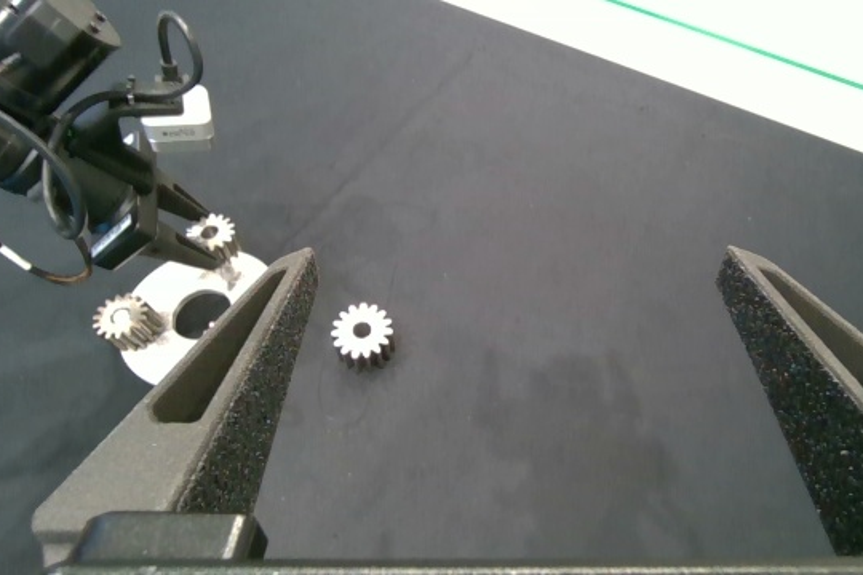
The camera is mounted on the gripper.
Query: If the image were flipped left-to-right, on which side of the larger gear seen at (213,232) would the smaller gear seen at (361,334) be, right or left?
Result: Left.
Query: Which way should I push the smaller gear seen at (361,334) to get it closer to the larger gear seen at (213,232): left or right, from the camera's view?
Result: Left.
